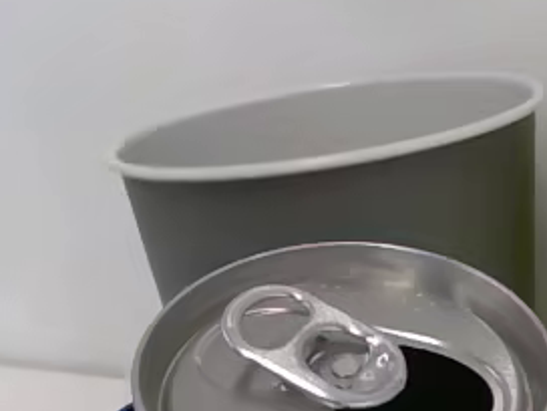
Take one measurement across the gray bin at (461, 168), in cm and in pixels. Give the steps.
True span ~ 17.1 cm
Edges: (125, 187), (533, 189)
Apparent span = sqrt((533 - 125)**2 + (189 - 187)**2) = 408 px
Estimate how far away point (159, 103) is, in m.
0.54
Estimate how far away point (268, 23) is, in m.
0.49
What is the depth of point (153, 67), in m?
0.54
